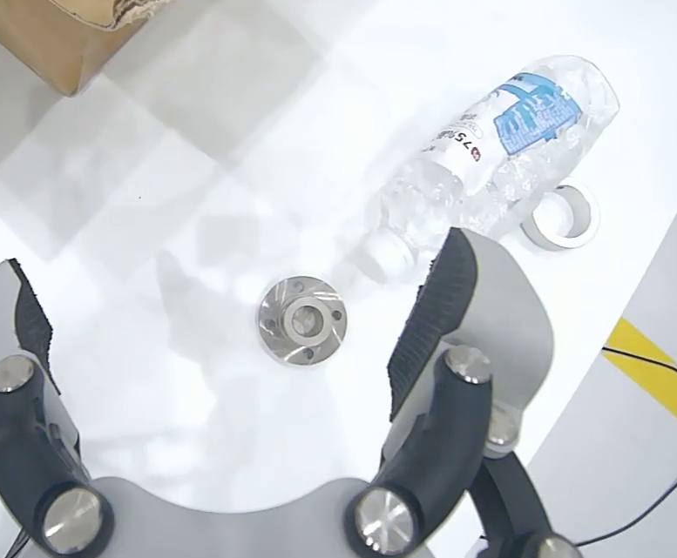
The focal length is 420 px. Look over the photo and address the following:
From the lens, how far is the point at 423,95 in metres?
0.30

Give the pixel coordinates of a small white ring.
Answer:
(563,215)

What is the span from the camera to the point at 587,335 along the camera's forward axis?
0.33m

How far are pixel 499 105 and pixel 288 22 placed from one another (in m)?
0.16

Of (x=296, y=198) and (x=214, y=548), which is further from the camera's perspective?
(x=296, y=198)

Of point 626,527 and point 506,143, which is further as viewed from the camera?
point 626,527

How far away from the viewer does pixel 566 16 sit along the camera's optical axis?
33.2 cm

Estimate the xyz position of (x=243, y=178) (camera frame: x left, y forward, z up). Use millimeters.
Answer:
(63, 275, 66)

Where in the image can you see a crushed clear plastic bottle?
[493,149]

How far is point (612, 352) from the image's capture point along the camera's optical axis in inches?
40.32

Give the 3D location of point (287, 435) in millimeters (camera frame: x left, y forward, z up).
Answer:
(32, 280, -98)

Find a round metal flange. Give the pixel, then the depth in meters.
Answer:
(302, 321), 0.281 meters

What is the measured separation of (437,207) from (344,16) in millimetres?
163

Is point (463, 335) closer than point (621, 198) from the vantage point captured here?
Yes

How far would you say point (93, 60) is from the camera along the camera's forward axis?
231 millimetres

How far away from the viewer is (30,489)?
0.06 meters

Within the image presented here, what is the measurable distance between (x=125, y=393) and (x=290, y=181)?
0.17m

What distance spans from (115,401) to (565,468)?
993mm

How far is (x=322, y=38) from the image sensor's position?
0.29 m

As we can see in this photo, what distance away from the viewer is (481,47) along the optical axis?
1.034 ft
